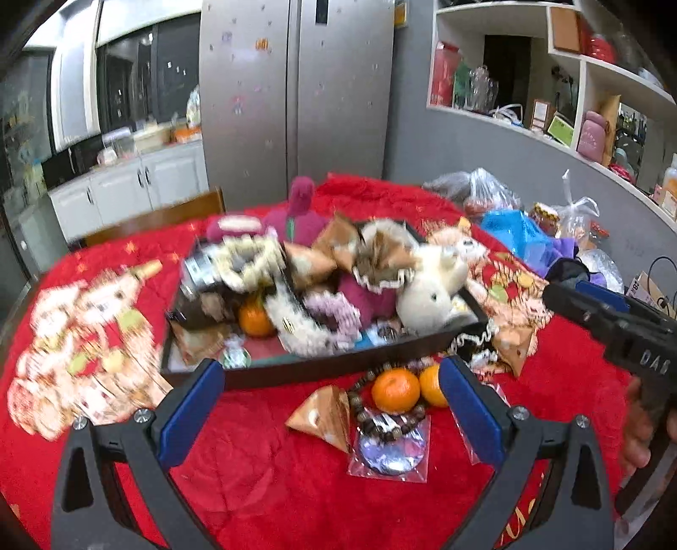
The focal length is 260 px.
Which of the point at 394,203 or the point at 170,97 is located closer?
the point at 394,203

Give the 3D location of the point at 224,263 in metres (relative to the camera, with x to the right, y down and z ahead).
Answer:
(-0.095, -0.017, 0.216)

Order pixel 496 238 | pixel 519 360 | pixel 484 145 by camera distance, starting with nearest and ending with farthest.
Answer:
pixel 519 360 < pixel 496 238 < pixel 484 145

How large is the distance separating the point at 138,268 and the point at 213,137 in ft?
2.930

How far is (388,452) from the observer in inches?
6.50

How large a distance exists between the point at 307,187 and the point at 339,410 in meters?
0.230

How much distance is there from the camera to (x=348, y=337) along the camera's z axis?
218 mm

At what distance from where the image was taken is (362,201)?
1.644 ft

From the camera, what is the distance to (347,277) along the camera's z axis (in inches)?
9.99

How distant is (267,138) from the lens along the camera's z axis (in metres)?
1.013

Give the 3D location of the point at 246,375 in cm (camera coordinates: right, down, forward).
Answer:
(-6.8, 7.3, 18.9)

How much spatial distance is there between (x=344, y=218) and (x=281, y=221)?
8.1 cm

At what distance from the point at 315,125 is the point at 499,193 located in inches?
34.76

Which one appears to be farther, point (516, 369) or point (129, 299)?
point (129, 299)

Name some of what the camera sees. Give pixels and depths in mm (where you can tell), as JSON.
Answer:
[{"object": "orange", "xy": [254, 320], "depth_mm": 227}, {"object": "steel fridge", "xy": [296, 97], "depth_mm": 929}, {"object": "bead bracelet", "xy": [360, 408]}, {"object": "dark tray", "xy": [296, 369], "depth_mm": 196}, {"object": "clear sleeve", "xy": [392, 455]}, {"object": "brown triangular packet", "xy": [326, 417], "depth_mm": 164}]

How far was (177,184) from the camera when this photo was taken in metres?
1.323

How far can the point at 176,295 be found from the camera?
23.7cm

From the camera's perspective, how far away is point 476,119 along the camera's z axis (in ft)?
2.228
